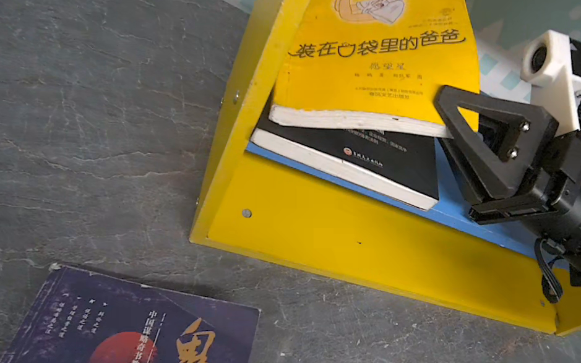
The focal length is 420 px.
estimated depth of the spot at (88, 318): 31.8 cm.
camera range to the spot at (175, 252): 38.5 cm.
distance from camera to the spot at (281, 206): 43.7 cm.
